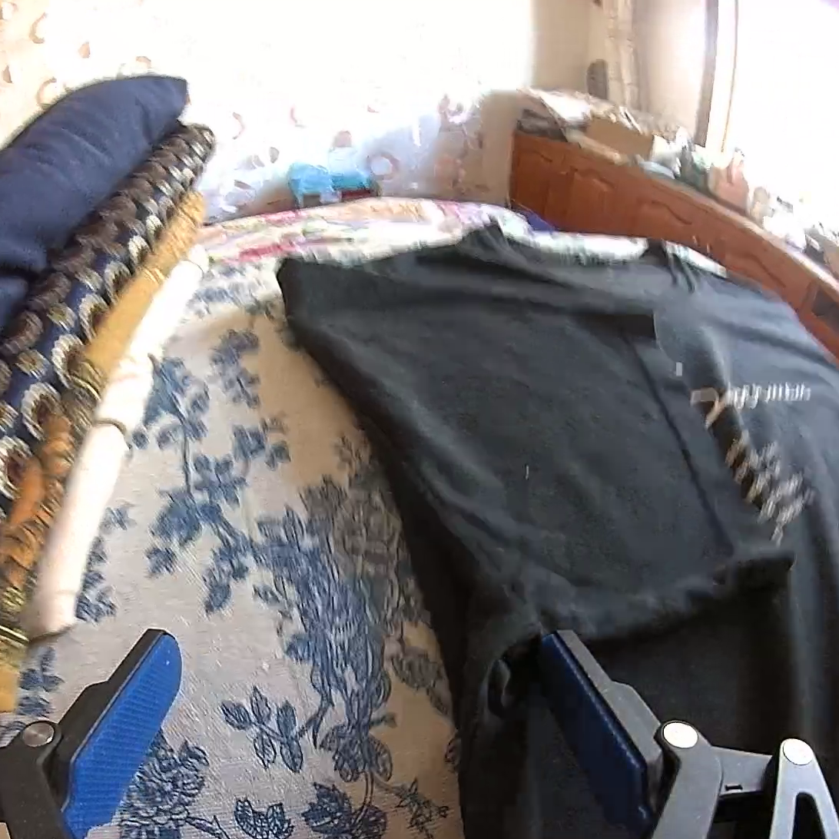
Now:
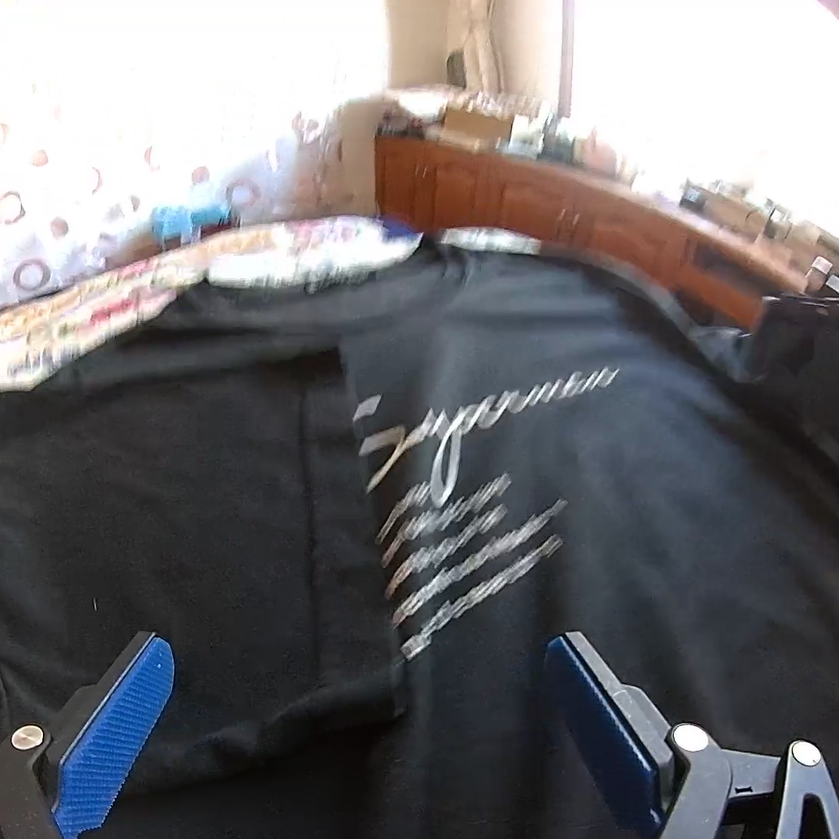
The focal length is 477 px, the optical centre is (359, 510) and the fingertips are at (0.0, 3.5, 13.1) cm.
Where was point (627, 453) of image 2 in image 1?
[829, 449]
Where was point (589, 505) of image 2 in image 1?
[820, 476]
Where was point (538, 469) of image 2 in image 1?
[788, 444]
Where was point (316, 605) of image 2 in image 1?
[706, 500]
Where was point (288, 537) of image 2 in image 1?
[668, 449]
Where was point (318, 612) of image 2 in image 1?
[710, 505]
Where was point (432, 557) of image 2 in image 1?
[763, 484]
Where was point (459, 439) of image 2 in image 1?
[739, 410]
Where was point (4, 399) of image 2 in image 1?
[324, 271]
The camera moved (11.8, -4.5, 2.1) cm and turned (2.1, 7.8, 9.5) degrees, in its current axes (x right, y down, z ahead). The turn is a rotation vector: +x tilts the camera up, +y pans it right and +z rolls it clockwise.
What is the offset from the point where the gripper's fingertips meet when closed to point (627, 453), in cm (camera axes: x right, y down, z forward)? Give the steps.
Match in image 1: (829, 449)
Lens distortion: too large to triangulate
Depth: about 18.3 cm
Right of the camera: about 11.7 cm
Down from the camera: about -2.5 cm
Offset = (right, down, depth) - fingertips = (11.7, -2.5, 18.3) - (0.0, 3.5, 13.1) = (11.7, -6.0, 5.2) cm
Between the fingers? no
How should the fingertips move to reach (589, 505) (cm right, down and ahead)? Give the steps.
Match in image 1: (820, 476)
Lens distortion: too large to triangulate
Depth: about 16.4 cm
Right of the camera: about 8.6 cm
Down from the camera: about -0.2 cm
Offset = (right, down, depth) - fingertips = (8.6, -0.2, 16.4) - (0.0, 3.5, 13.1) = (8.6, -3.7, 3.3) cm
Between the fingers? no
